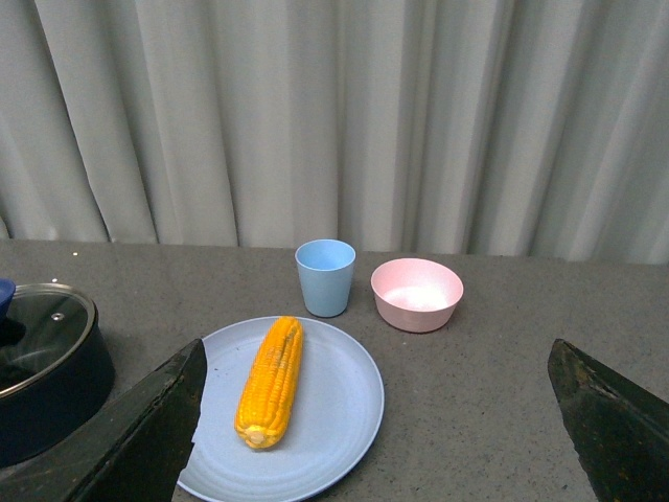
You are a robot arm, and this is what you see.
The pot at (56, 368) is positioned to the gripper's left.
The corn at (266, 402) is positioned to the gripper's left.
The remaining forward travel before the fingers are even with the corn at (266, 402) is 181 mm.
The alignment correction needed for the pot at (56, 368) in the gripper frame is 254 mm to the left and 199 mm down.
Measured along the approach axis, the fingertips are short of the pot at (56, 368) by 189 mm.
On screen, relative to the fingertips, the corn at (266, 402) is lower.
